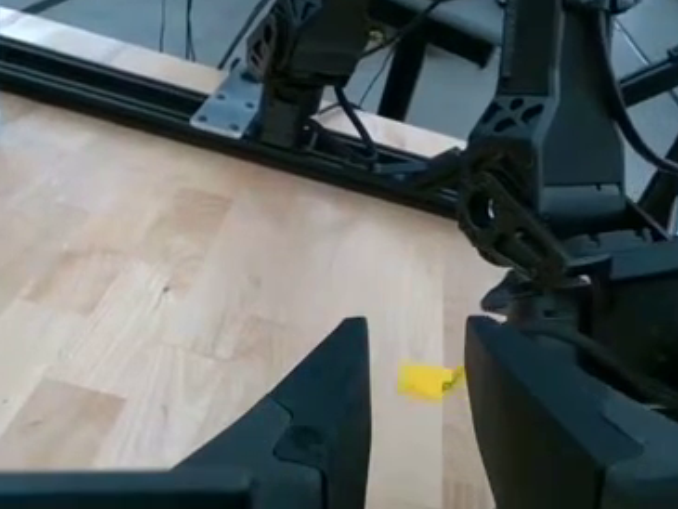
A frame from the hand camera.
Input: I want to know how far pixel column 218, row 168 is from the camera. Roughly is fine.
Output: I'd estimate 55 cm.
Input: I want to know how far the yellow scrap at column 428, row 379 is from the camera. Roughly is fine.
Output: I'd estimate 41 cm.
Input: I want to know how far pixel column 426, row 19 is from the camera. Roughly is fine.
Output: I'd estimate 90 cm.
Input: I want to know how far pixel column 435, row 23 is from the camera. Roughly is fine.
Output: I'd estimate 91 cm.
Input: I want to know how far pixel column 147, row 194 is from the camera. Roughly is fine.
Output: I'd estimate 50 cm.
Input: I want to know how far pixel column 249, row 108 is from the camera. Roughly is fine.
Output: I'd estimate 60 cm.
